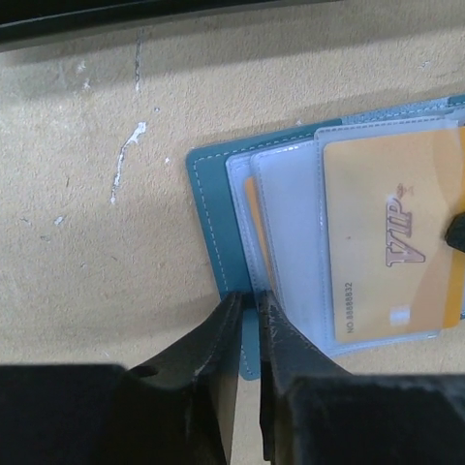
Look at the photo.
> After the gold-yellow credit card at pixel column 392, row 243 and the blue wallet at pixel column 210, row 218 trade places, the blue wallet at pixel column 210, row 218 ends up on which side of where it started in the image, right or left?
[1] left
[2] right
2
> With only rightward moves allowed in the camera's view, which of the gold-yellow credit card at pixel column 392, row 243 or the blue wallet at pixel column 210, row 218 should be moved to close the gap between them?
[1] the gold-yellow credit card
[2] the blue wallet
2
